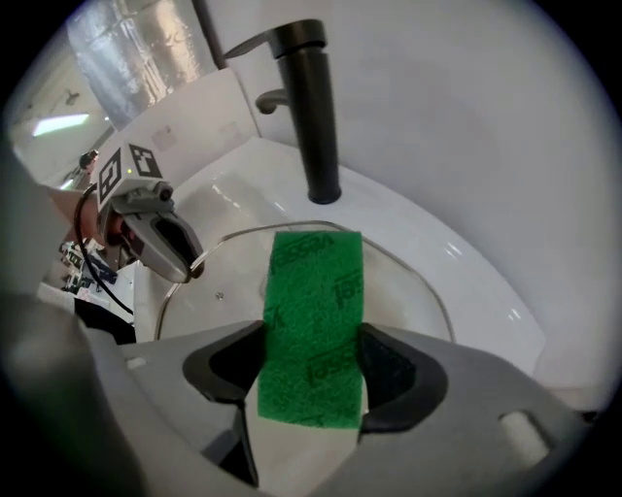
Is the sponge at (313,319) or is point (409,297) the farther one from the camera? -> Point (409,297) is further away.
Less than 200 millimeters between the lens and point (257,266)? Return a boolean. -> false
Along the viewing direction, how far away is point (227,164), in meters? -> Somewhere near 0.313 meters.
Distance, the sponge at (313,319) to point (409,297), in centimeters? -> That's roughly 9.0 centimeters.
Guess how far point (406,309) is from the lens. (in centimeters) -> 11.1 centimeters, roughly.
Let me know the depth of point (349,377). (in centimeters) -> About 7.3 centimeters from the camera.
